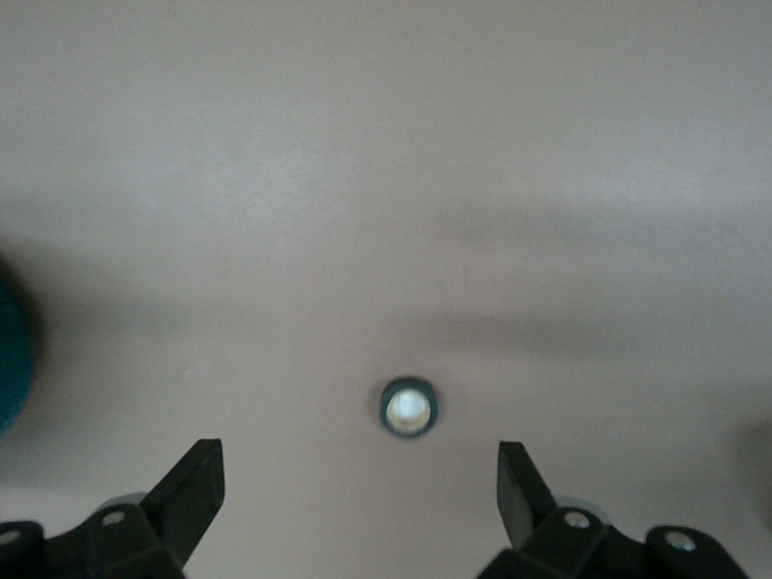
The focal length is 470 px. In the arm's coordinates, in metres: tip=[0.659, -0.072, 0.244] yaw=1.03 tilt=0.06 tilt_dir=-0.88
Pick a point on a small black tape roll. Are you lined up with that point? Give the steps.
Small black tape roll: pixel (408, 407)
Spot straight below the gripper: (383, 324)
Error right in the image ≈ 0.020 m
Error up in the image ≈ -0.072 m
Image right, in the arm's axes = (cos(yaw), sin(yaw)) = (cos(1.03), sin(1.03)) = (0.515, 0.857)
Image up, in the arm's axes = (-sin(yaw), cos(yaw)) = (-0.857, 0.515)
Move = error right × image right + error up × image up = 0.020 × (0.515, 0.857) + (-0.072) × (-0.857, 0.515) = (0.072, -0.020) m
New position = tip + move = (0.659, -0.072) + (0.072, -0.020) = (0.731, -0.092) m
Length of the move = √(0.072² + (-0.020)²) = 0.075 m
Lined up (within 0.02 m)? 0.075 ≥ 0.02, so no
